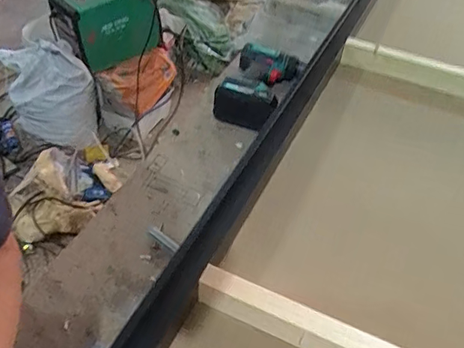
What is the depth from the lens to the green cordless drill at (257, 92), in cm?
91.9
